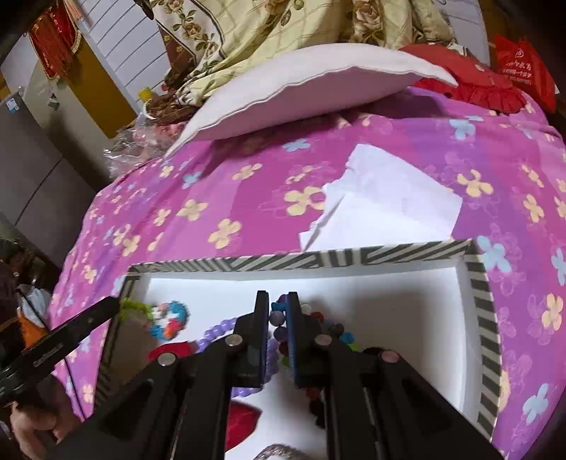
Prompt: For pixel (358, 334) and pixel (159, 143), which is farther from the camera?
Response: pixel (159, 143)

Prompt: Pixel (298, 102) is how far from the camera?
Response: about 9.3 in

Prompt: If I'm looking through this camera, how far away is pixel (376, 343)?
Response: about 4.7 in

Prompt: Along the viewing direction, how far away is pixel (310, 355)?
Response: about 2.8 in

